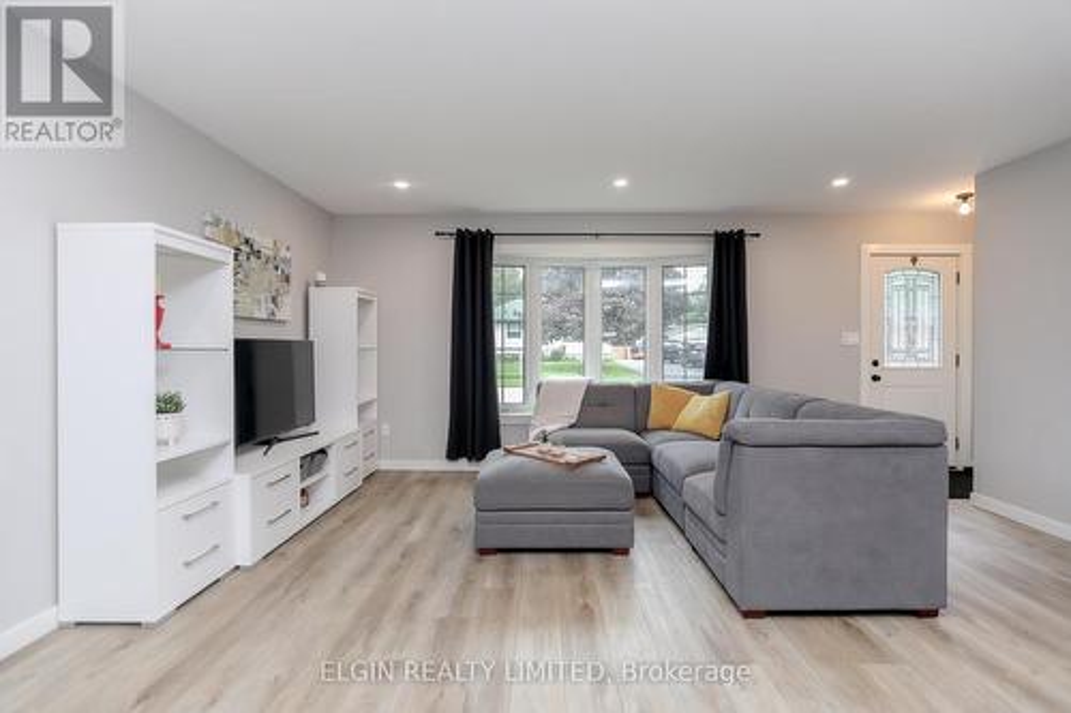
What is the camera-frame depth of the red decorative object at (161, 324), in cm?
263.9
